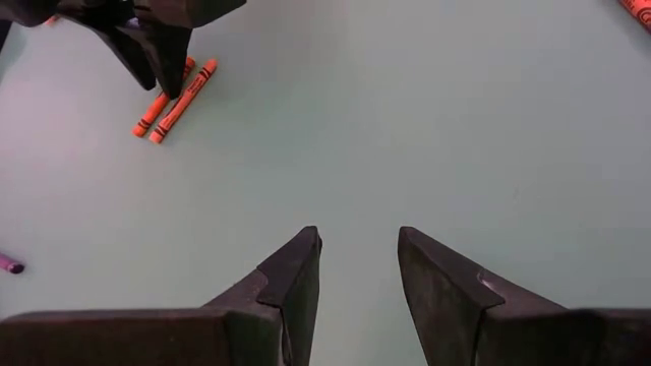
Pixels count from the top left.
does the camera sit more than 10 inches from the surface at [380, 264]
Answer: No
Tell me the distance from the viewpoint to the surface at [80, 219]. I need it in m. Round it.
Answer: 0.28
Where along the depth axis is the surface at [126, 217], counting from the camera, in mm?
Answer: 261
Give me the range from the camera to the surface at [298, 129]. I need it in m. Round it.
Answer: 0.24
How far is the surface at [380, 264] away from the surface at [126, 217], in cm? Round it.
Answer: 21
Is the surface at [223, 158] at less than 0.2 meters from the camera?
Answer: No
